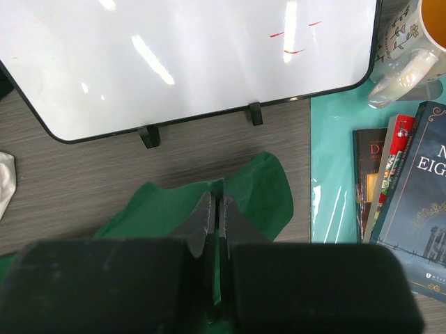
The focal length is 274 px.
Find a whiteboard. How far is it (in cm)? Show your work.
Pixel: (175, 56)
Opposite edges: (5, 74), (370, 74)
Apparent span = 370 - 5 = 365 px
Physical span: about 42.5 cm
Depth = focal length * physical span / apparent span = 274 * 42.5 / 365 = 31.9 cm
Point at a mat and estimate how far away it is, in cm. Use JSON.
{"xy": [334, 168], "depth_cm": 36.0}
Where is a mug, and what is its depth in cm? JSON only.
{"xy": [404, 48], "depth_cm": 26.8}
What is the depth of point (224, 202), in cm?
12.6
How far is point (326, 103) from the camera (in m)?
0.360
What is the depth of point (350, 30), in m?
0.289
